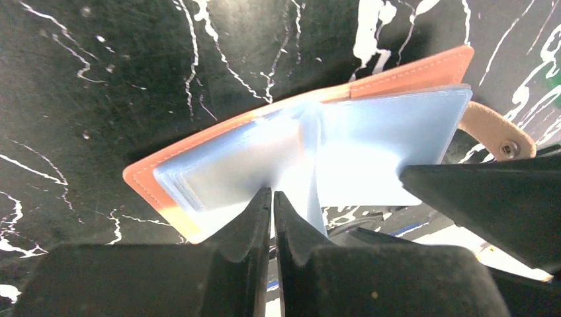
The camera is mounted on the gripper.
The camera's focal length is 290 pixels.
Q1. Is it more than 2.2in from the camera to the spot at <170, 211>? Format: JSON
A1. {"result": true}

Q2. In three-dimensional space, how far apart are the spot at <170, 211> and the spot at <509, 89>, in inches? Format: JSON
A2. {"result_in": 8.9}

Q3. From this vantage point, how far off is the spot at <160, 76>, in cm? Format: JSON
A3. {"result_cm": 9.5}

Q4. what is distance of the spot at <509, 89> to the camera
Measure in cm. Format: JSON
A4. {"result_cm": 19.0}

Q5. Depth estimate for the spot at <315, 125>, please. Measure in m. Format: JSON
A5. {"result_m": 0.129}

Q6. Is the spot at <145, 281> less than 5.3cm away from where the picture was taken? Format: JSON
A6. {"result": true}

